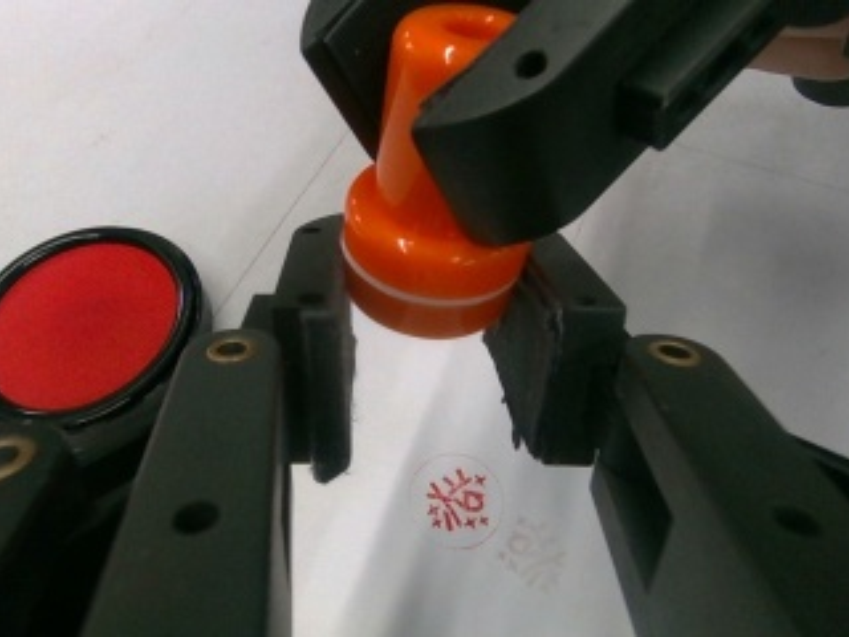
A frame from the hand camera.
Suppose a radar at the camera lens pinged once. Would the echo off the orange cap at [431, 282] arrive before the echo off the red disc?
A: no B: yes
B
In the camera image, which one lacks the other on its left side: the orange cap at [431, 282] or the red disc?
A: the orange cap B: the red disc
B
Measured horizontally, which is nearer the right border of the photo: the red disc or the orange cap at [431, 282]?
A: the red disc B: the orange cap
B
